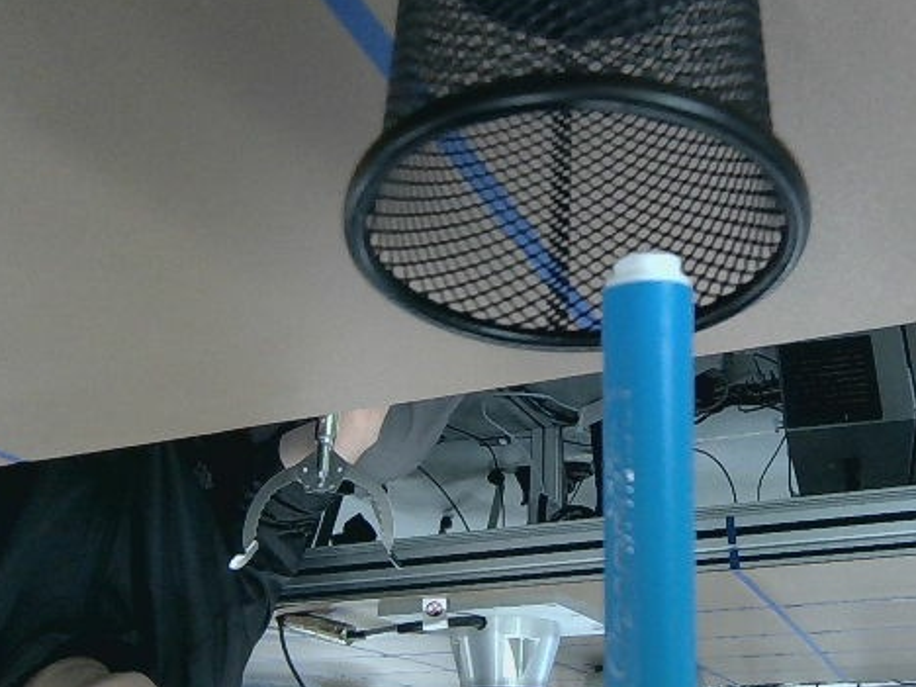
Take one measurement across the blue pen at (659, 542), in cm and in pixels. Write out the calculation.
True size ≈ 1.4 cm
Opposite edges: (602, 543), (694, 542)
Size in the image = √((694 - 602)² + (543 - 542)²) = 92 px
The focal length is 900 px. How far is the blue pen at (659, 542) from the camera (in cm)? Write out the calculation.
Distance = focal length × true size / size in the image = 900 × 1.4 / 92 = 13.7 cm
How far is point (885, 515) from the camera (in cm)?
98.9
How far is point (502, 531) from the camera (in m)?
1.16
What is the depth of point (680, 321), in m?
0.13
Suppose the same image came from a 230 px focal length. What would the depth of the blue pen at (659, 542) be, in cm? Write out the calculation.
Distance = focal length × true size / size in the image = 230 × 1.4 / 92 = 3.5 cm
